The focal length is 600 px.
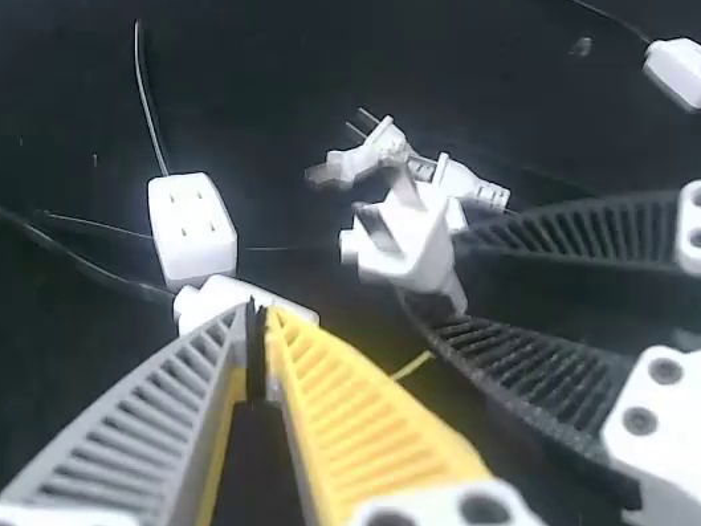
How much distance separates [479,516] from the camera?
0.255 feet

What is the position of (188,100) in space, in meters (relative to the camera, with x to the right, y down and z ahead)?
(-0.098, -0.098, 0.355)

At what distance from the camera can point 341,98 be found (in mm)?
377

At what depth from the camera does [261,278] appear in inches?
10.97

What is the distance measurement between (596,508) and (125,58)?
1.148 feet

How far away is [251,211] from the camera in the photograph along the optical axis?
30.5cm

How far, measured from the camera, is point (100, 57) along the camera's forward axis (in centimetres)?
37.0

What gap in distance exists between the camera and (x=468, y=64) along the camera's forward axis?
1.387ft

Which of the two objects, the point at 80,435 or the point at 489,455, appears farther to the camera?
the point at 489,455

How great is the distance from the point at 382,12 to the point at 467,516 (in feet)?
1.433

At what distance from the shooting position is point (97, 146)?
319 millimetres

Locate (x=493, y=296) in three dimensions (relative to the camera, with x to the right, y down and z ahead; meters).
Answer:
(0.038, 0.009, 0.163)

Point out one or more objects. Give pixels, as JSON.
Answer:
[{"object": "white outlet socket", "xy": [192, 228]}]

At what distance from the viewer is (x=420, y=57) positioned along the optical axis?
1.381 feet

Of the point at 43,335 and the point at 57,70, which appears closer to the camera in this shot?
the point at 43,335

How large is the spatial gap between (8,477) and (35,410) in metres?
0.025

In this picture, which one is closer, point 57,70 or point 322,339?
point 322,339

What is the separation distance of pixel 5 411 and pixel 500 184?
10.46 inches
